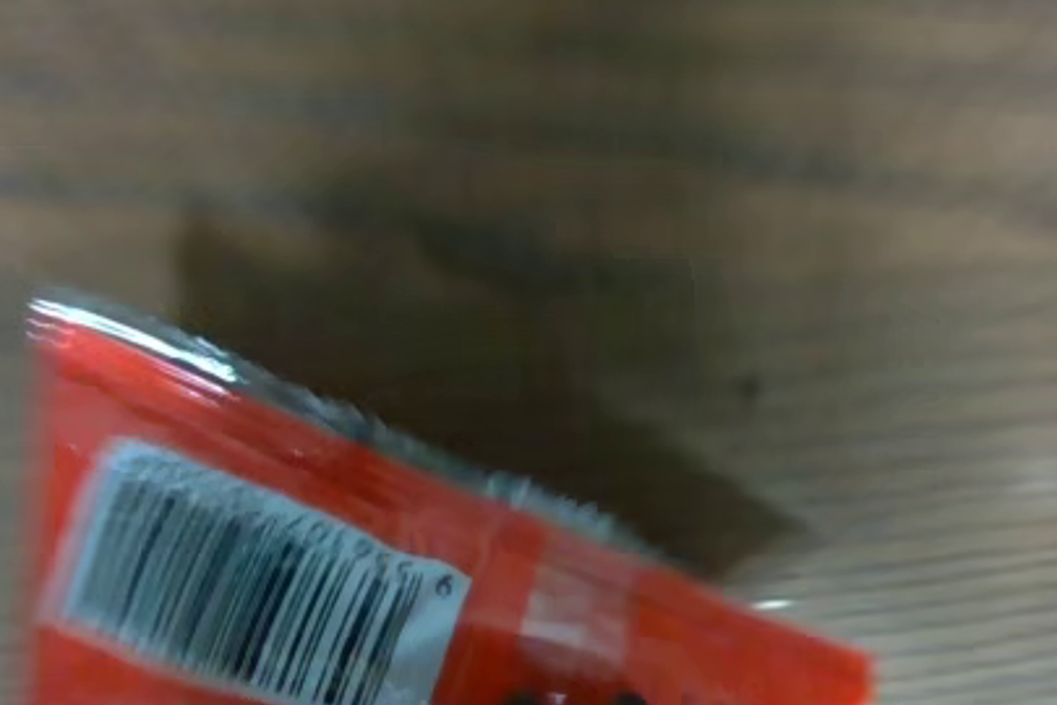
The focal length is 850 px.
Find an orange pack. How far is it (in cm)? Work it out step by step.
Pixel: (309, 591)
Endpoints: (29, 601), (864, 668)
Apparent size = sqrt((864 - 29)**2 + (668 - 601)**2) = 838 px
Real size ~ 10.5 cm
Distance = focal length * real size / apparent size = 850 * 10.5 / 838 = 10.7 cm
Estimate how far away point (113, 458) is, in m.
0.101
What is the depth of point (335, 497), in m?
0.104
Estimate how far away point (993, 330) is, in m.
0.137
